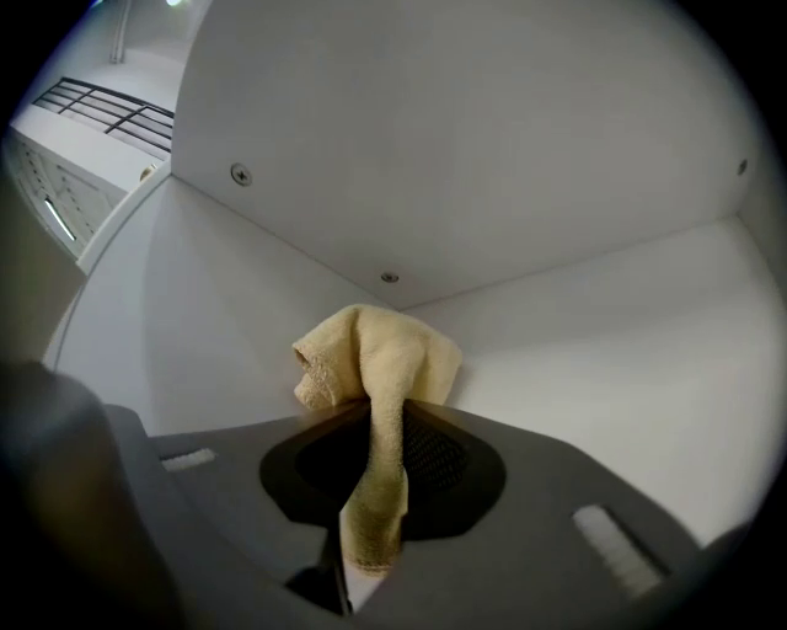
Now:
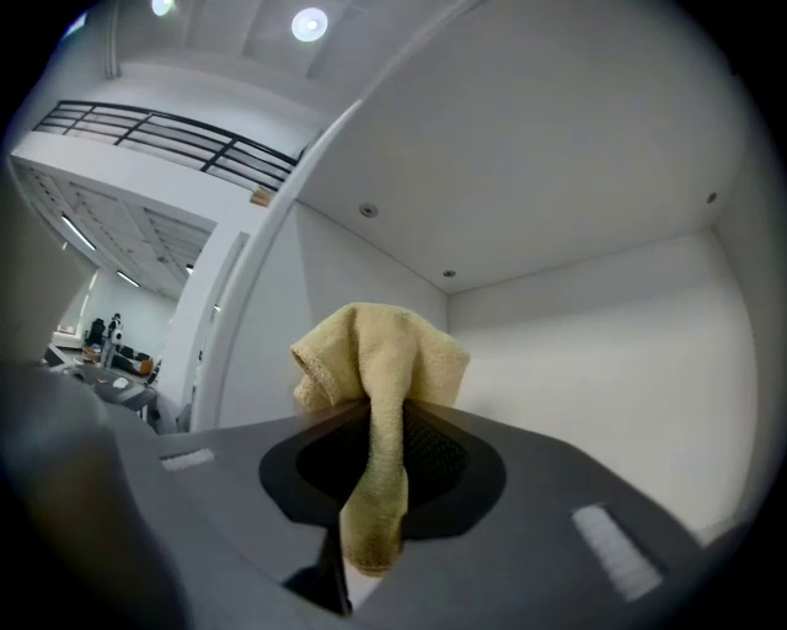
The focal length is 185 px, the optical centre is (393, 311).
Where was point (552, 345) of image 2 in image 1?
[548, 389]
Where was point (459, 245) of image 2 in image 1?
[391, 226]
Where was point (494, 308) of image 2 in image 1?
[460, 329]
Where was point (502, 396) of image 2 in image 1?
hidden
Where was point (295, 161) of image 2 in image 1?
hidden
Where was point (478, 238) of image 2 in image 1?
[420, 210]
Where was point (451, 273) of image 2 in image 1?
[393, 277]
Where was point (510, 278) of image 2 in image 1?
[483, 286]
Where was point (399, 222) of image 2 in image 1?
[285, 188]
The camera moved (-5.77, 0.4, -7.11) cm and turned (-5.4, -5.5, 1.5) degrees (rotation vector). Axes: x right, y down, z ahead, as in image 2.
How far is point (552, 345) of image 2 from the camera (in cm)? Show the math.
Match in image 1: (548, 389)
Lens distortion: too large to triangulate
Estimated depth: about 16.4 cm
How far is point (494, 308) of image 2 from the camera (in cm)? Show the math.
Match in image 1: (460, 329)
Lens distortion: too large to triangulate
Estimated depth: about 22.5 cm
